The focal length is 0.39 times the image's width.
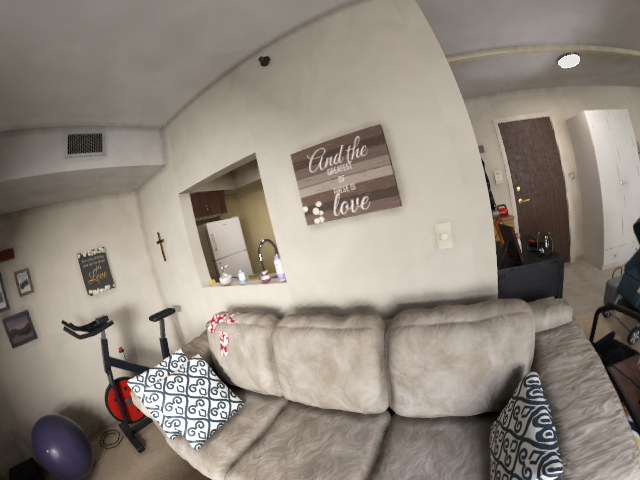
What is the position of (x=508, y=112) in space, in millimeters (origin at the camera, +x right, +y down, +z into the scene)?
(2462, -1665, 2287)

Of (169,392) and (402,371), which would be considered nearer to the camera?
(402,371)

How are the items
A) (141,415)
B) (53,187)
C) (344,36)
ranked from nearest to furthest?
(344,36) < (53,187) < (141,415)

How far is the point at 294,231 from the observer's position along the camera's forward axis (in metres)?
1.313

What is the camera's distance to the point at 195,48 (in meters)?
0.961

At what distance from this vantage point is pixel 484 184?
860mm

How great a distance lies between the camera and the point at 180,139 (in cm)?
161.5

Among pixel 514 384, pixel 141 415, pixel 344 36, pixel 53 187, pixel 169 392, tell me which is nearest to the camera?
pixel 514 384

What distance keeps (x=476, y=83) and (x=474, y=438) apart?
3.115 metres

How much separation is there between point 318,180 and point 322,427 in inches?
45.07

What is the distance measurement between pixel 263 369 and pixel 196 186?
1371mm

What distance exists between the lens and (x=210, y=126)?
4.743 feet

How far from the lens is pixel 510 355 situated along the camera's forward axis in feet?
1.958

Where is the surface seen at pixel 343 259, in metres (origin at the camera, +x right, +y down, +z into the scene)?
(0.116, 0.096, 1.220)

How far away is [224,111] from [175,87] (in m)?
0.421

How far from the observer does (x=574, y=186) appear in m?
2.027

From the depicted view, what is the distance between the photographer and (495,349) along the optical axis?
630mm

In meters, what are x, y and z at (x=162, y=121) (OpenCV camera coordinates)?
(-1.302, -0.980, 1.606)

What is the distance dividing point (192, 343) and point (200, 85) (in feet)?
5.862

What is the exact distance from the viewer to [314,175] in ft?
3.803

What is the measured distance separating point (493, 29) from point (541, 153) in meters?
2.059

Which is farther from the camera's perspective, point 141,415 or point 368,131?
point 141,415

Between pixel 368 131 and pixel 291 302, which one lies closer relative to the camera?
pixel 368 131
